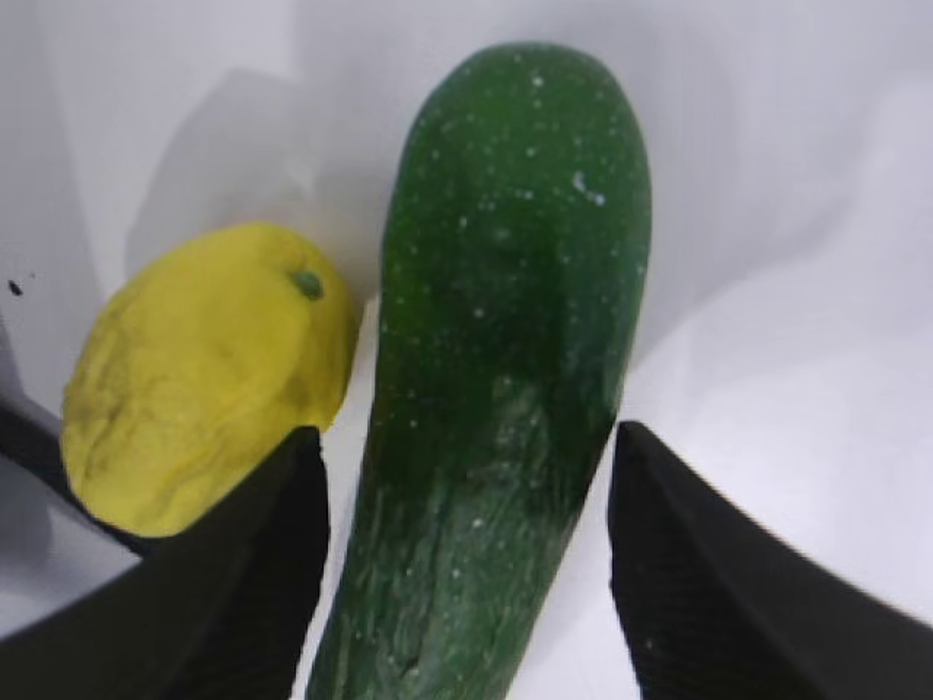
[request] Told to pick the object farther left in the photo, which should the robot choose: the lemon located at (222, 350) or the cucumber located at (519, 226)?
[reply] the lemon
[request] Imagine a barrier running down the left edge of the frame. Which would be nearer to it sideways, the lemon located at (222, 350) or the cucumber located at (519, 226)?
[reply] the lemon
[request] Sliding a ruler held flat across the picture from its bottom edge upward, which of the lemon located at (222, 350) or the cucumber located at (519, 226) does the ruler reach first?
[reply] the lemon
